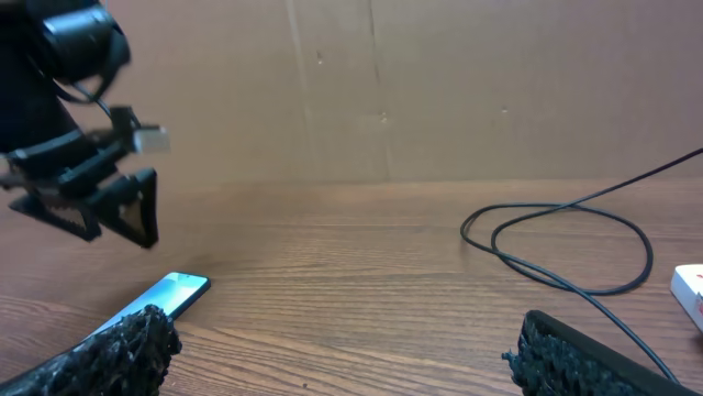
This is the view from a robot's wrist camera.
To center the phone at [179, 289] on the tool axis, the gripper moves 20.8 centimeters to the left and 21.2 centimeters down.
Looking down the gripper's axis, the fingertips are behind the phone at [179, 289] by 27.4 centimeters.
